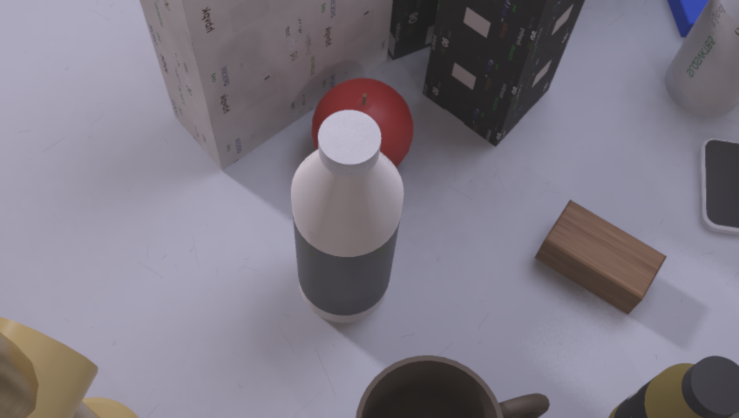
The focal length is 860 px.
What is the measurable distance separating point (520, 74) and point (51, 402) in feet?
1.11

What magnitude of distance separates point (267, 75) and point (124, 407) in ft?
0.73

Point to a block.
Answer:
(600, 257)

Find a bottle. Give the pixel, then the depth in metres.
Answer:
[346, 219], 0.439 metres

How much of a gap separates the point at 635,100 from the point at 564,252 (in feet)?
0.53

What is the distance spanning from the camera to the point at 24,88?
0.64 m

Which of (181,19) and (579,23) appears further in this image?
(579,23)

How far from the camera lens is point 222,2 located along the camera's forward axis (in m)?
0.47

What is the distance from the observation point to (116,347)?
1.823ft

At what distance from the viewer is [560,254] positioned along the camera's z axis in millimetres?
568

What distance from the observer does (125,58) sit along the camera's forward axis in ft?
2.14

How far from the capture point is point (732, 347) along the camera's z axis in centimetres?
57.3

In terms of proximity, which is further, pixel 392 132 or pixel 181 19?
pixel 392 132

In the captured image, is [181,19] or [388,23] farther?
[388,23]

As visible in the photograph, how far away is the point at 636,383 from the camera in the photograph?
0.56 meters

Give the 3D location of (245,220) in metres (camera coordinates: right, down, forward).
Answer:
(-0.086, 0.008, 0.598)

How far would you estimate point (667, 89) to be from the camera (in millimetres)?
659

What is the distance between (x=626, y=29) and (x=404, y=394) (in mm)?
346

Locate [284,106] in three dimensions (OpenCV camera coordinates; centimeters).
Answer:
(-6.0, -7.2, 60.5)
